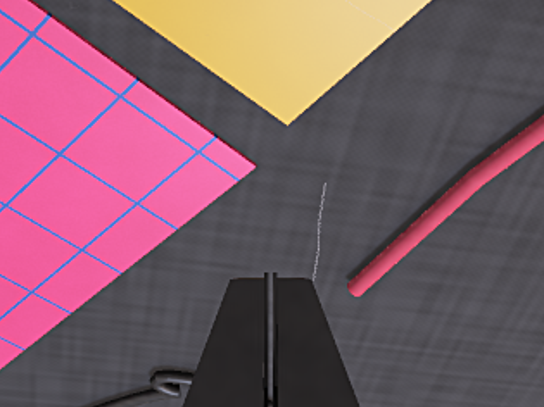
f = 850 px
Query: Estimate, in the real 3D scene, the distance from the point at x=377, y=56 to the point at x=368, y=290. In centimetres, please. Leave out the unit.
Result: 10.3
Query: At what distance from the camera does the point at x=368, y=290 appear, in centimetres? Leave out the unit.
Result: 31.7
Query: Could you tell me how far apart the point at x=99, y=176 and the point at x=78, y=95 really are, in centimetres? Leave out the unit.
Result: 3.2
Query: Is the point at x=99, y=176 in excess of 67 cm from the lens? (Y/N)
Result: N
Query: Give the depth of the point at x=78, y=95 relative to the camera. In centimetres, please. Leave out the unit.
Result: 25.3
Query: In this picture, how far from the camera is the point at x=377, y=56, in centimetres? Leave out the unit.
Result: 24.6
